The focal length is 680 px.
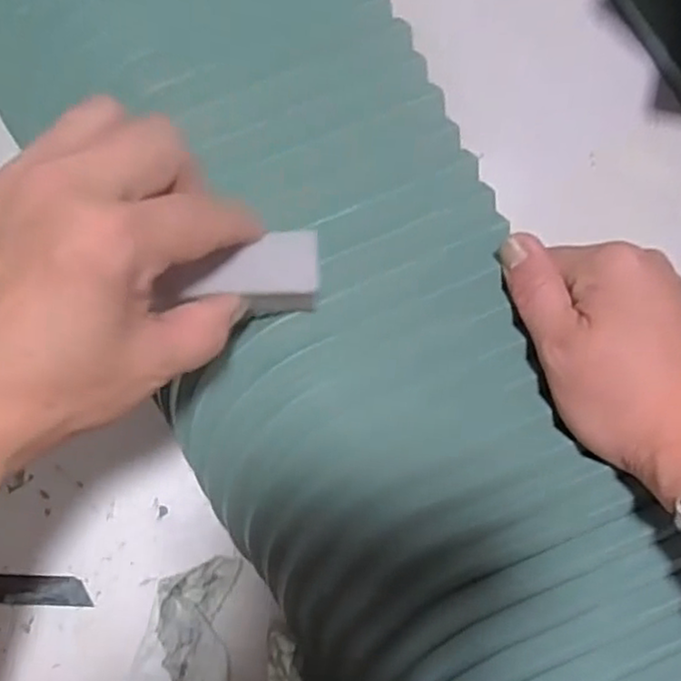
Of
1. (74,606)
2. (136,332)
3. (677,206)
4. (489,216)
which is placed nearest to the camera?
(136,332)

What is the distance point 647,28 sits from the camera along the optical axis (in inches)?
19.19

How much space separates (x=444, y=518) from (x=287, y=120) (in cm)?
18.9

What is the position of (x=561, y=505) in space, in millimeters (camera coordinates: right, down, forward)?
(97, 75, 295)

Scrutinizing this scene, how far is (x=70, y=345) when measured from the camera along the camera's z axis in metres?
0.205

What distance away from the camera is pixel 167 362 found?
9.21 inches

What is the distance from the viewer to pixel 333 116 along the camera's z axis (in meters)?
0.333

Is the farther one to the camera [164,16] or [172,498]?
[172,498]

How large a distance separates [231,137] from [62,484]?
21.4 cm

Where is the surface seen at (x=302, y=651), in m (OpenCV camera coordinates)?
(-0.019, 0.152, 0.304)

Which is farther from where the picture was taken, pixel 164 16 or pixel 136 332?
pixel 164 16

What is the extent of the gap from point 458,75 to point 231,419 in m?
0.277

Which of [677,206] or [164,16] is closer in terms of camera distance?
[164,16]

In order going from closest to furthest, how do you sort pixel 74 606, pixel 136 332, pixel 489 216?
1. pixel 136 332
2. pixel 489 216
3. pixel 74 606

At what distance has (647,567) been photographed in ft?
0.952

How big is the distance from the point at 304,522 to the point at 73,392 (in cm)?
12.6

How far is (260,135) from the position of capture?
12.91 inches

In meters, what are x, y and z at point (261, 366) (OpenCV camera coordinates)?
(-0.036, 0.014, 0.299)

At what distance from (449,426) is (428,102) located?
143 millimetres

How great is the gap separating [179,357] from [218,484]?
0.095 metres

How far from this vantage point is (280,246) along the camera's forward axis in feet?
0.903

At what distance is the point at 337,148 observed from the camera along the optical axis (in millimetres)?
329

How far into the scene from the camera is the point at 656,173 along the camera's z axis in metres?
0.467
